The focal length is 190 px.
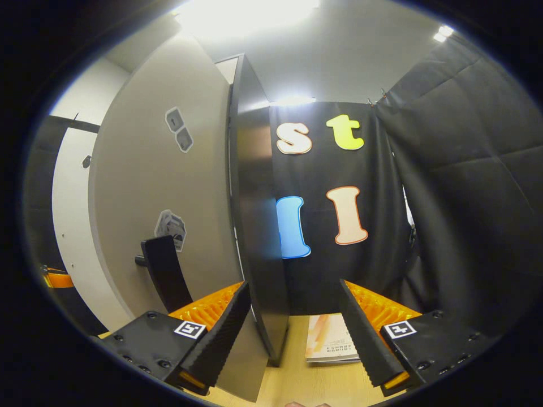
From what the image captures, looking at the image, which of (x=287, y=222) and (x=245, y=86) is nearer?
(x=245, y=86)

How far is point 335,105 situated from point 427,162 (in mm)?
692

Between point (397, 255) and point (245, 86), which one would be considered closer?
point (245, 86)

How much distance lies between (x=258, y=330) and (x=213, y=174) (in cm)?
37.7

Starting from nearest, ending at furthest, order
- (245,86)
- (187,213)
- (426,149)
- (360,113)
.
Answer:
(187,213), (245,86), (426,149), (360,113)

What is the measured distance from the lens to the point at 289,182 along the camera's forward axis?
0.83 metres

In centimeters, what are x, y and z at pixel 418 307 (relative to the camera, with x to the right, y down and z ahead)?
(66.4, 56.0, 48.2)

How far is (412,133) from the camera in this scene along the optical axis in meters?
0.53

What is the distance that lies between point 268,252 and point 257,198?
0.16 meters

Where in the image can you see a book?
(330, 345)

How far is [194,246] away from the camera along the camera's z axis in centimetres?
19.8

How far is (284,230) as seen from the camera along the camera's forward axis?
0.74m

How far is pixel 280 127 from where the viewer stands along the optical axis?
857 mm

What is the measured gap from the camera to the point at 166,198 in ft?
0.53

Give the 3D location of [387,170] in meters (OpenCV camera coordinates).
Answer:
(0.585, -0.198, 0.759)

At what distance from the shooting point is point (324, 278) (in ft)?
2.51

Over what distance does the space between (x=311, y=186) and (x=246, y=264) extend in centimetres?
61.7

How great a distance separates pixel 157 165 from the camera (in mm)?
149

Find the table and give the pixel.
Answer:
(299, 384)
